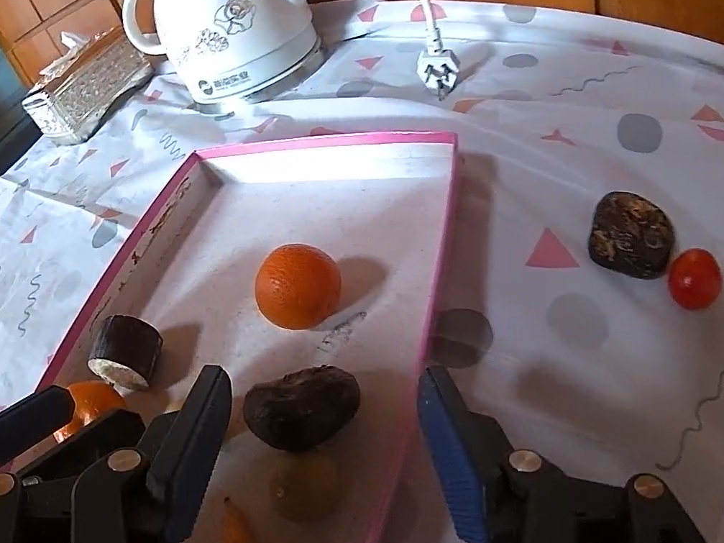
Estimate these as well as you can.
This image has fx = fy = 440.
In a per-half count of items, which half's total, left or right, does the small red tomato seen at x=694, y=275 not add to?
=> Left.
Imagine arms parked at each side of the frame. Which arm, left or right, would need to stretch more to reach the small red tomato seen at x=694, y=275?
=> Left.
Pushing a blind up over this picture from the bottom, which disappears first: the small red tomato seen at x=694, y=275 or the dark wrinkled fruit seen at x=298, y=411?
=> The dark wrinkled fruit.
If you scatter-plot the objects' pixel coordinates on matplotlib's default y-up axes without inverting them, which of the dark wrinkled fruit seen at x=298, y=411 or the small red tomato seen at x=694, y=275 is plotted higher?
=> The dark wrinkled fruit.
